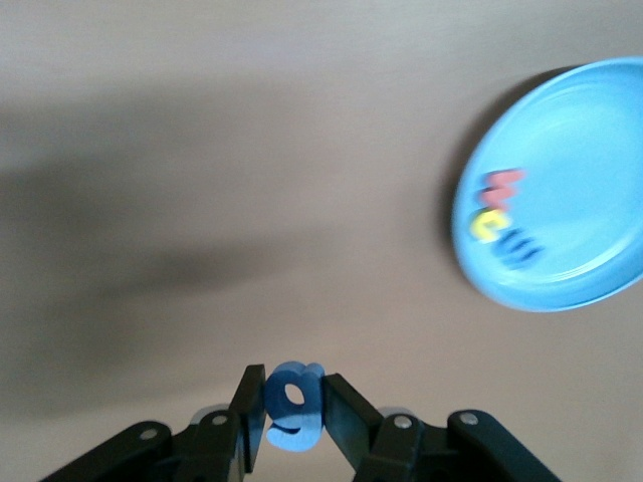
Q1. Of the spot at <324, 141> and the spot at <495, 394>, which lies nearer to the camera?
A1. Looking at the spot at <324, 141> and the spot at <495, 394>, what sits nearer the lens is the spot at <324, 141>.

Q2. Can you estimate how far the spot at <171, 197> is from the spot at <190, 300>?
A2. The Euclidean distance from the spot at <190, 300> to the spot at <171, 197> measures 91 mm.

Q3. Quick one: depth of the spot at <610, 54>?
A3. The distance from the camera to the spot at <610, 54> is 270 mm.

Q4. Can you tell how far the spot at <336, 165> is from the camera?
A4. As far as I can tell, the spot at <336, 165> is 287 mm from the camera.

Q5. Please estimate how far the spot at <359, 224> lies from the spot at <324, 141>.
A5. The segment joining the spot at <359, 224> and the spot at <324, 141> has a length of 71 mm.

